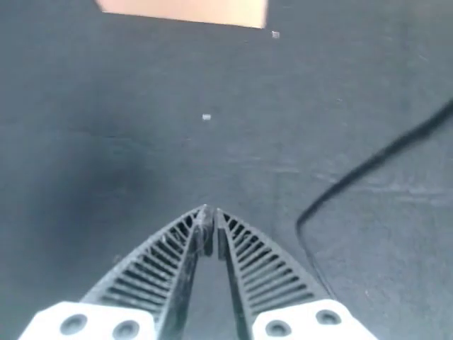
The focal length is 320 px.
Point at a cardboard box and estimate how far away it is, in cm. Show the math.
Position in the image: (248, 13)
Edge pixels: (128, 14), (265, 14)
Size in pixels = 265 - 128 = 137 px
Physical size: about 14.4 cm
Distance = focal length * physical size / size in pixels = 320 * 14.4 / 137 = 33.6 cm
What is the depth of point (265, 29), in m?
0.323
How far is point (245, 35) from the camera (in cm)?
32.1
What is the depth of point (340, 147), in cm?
27.4
